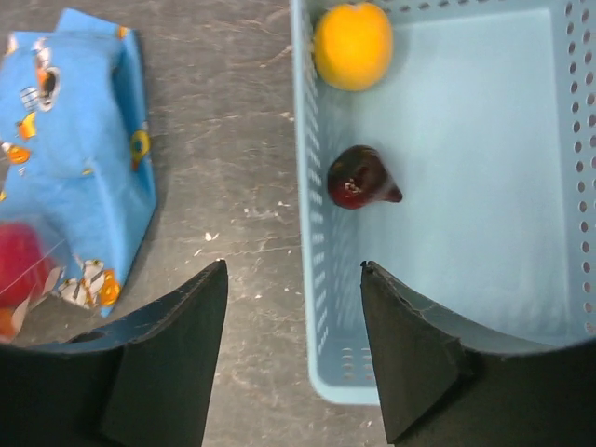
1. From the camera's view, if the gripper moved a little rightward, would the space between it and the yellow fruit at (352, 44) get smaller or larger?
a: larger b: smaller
b
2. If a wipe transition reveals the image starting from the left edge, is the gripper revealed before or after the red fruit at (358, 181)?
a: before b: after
a
